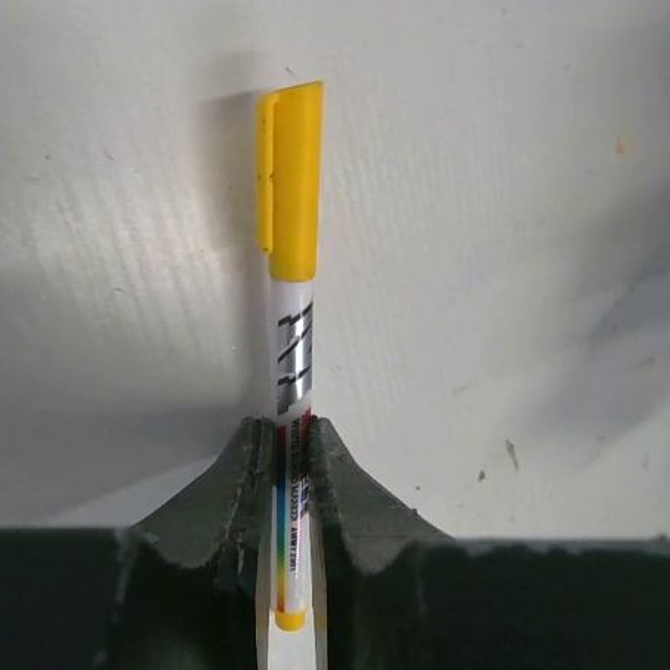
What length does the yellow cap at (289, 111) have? 0.039 meters
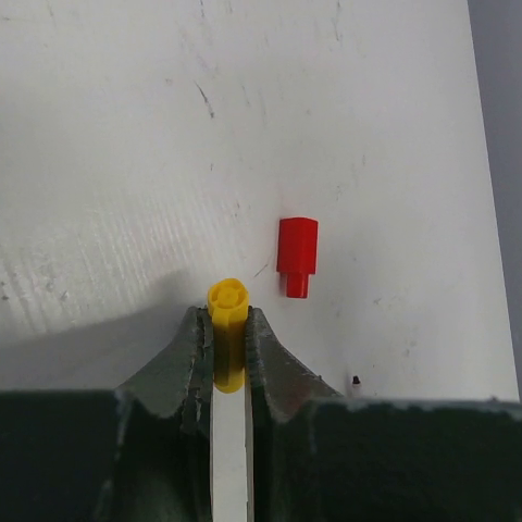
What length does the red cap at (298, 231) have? 0.033 meters
